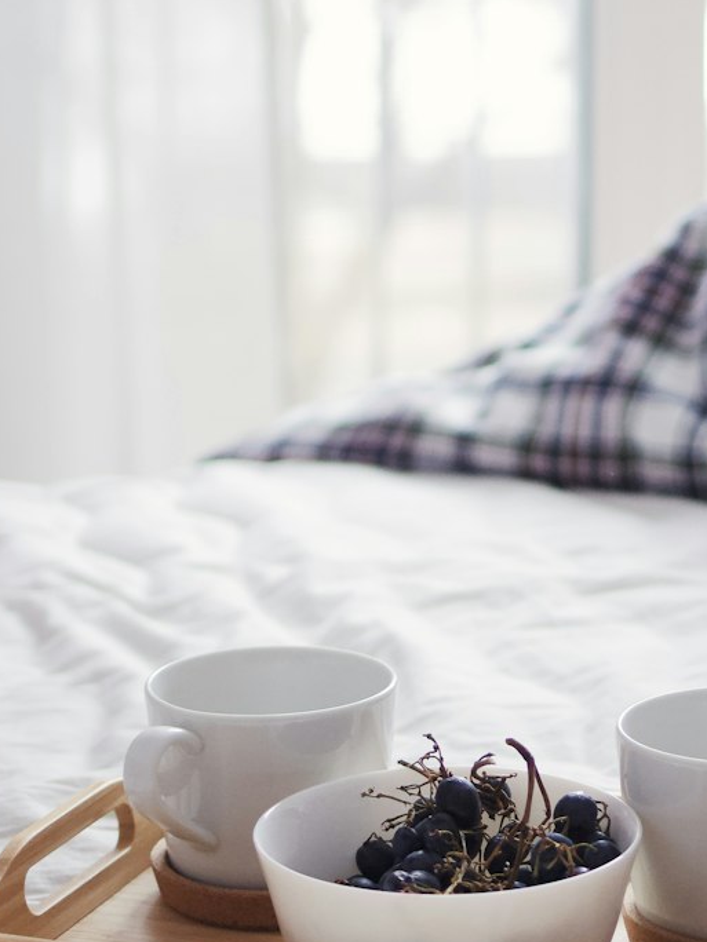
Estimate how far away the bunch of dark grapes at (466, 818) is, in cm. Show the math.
Endpoints: (356, 848), (625, 842)
Physical size ≈ 8.9 cm
Apparent size = √((625 - 356)² + (848 - 842)²) = 269 px
Focal length ≈ 2020 px
Depth = focal length · physical size / apparent size = 2020 · 8.9 / 269 = 66.8 cm
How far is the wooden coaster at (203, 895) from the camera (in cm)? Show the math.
Endpoints: (152, 871), (278, 928)
Physical size ≈ 5.0 cm
Apparent size = √((278 - 152)² + (928 - 871)²) = 138 px
Depth = focal length · physical size / apparent size = 2020 · 5.0 / 138 = 73.2 cm
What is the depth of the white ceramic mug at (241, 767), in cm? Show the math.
Endpoints: (123, 762), (390, 762)
Physical size ≈ 9.6 cm
Apparent size = 390 - 123 = 267 px
Depth = focal length · physical size / apparent size = 2020 · 9.6 / 267 = 72.6 cm
